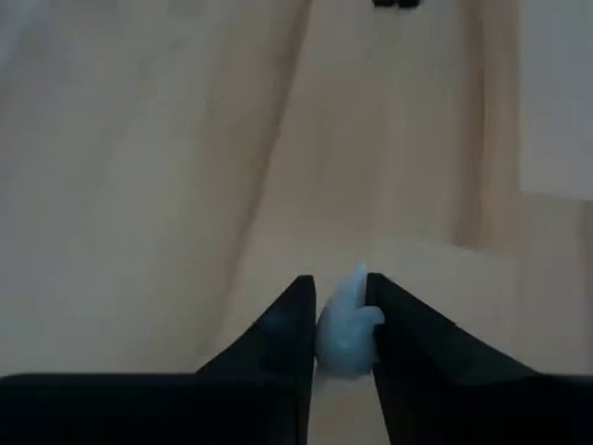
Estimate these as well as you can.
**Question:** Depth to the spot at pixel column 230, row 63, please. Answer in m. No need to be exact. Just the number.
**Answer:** 0.18

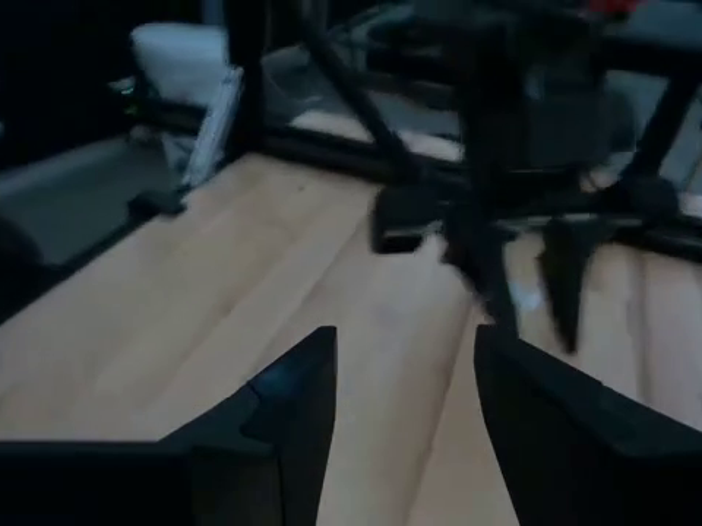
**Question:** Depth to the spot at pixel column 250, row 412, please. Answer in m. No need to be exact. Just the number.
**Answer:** 0.07

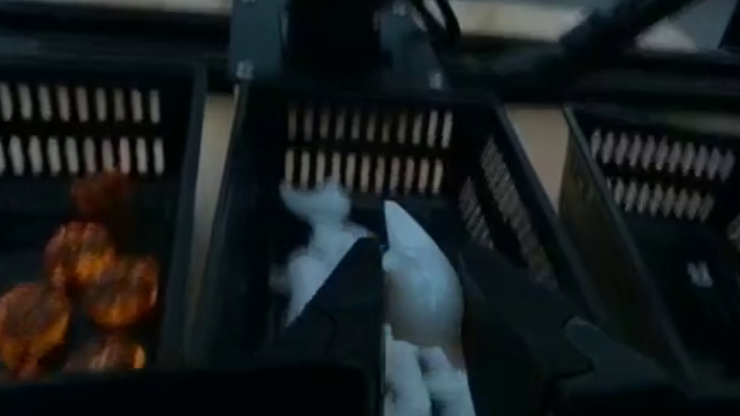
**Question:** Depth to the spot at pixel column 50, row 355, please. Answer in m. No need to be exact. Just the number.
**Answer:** 0.18

